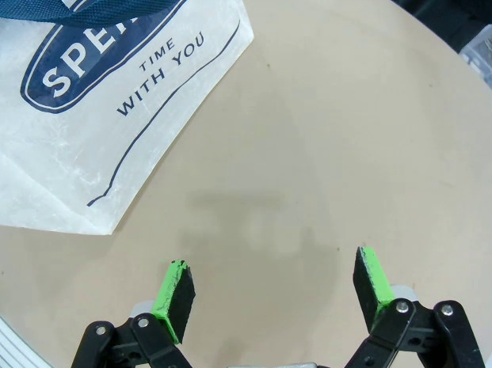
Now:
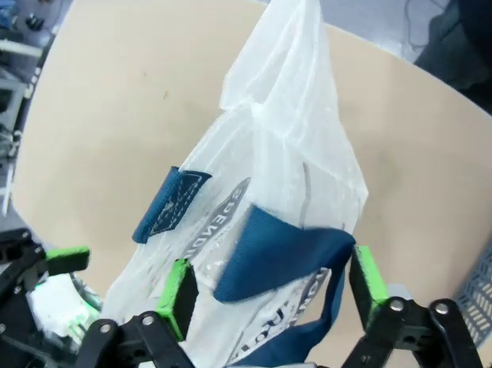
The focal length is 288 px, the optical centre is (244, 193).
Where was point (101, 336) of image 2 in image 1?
on the gripper
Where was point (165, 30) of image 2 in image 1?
out of view
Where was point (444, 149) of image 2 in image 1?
[367, 10]
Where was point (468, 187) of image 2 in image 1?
[400, 50]
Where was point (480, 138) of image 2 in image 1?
[406, 17]
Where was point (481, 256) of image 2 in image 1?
[432, 127]
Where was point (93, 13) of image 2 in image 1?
out of view
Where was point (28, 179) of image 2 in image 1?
out of view
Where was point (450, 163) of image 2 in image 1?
[376, 22]
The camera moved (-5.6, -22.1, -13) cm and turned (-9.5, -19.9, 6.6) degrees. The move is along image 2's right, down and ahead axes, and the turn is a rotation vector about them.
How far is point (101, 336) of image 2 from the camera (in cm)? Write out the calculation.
Match in image 1: it moves with the camera, so can't triangulate
Depth: about 8.4 cm
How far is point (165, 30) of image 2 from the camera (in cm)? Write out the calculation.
Match in image 1: out of view, so can't triangulate
Depth: about 37.9 cm
